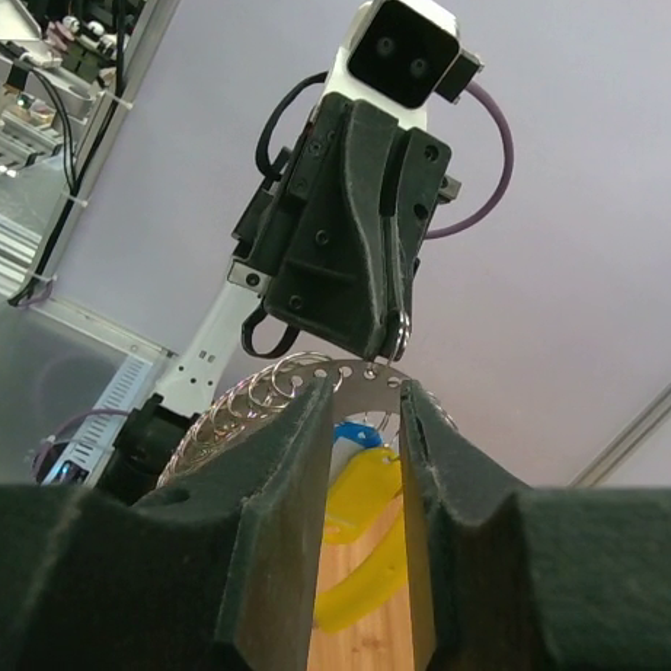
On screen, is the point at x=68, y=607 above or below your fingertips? below
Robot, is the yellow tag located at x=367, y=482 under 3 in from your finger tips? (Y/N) Y
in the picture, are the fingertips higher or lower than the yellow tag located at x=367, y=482 higher
